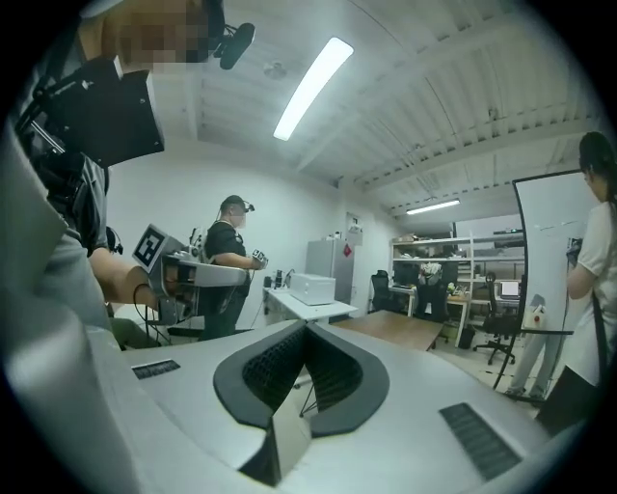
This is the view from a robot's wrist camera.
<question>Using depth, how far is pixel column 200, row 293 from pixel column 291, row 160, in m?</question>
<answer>Around 2.87 meters.</answer>
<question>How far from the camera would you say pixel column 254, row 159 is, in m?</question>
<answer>Around 2.19 meters.</answer>
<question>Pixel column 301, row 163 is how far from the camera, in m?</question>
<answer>Around 2.40 meters.</answer>
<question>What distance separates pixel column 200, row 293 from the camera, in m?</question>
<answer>Around 0.20 meters.</answer>
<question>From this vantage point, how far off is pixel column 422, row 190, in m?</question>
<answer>Around 2.85 meters.</answer>
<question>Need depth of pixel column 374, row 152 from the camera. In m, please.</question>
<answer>Around 2.11 meters.</answer>
